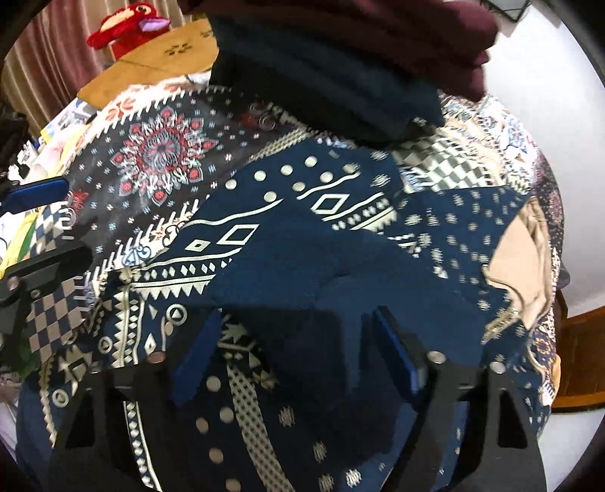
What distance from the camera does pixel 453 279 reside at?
148 millimetres

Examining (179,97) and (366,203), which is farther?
(179,97)

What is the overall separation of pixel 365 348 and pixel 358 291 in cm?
3.1

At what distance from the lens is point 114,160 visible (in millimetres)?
148

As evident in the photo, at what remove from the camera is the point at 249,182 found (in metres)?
0.147

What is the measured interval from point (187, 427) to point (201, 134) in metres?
0.216

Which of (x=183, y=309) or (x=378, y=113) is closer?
(x=183, y=309)

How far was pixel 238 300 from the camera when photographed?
11.3 cm

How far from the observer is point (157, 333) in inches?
4.18

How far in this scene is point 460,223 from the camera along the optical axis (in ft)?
0.553

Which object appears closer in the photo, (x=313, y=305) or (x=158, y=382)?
(x=158, y=382)

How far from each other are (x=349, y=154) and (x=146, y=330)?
6.94 inches

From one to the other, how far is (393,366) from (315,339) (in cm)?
3.9

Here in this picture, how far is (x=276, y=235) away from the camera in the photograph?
13.0cm

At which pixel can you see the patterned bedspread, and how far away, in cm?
[163, 155], 16.4 cm

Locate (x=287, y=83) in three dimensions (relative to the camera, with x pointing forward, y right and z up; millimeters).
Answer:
(192, -8, 170)

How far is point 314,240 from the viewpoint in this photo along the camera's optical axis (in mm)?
130

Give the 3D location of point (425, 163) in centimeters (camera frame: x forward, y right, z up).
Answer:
(20.6, 13.6, 9.2)

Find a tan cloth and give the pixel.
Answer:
(526,265)
